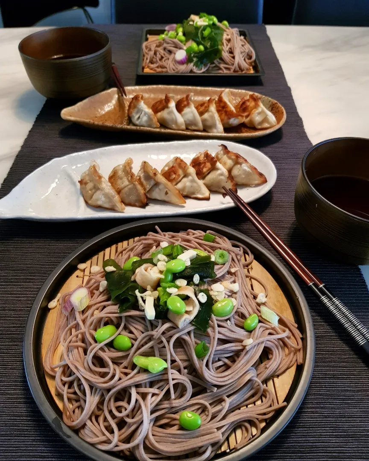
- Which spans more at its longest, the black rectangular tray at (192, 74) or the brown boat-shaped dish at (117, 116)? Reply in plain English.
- That would be the brown boat-shaped dish.
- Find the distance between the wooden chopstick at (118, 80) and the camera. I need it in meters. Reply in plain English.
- 0.649 m.
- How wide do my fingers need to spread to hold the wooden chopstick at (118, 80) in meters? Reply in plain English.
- Best guess: 0.009 m.
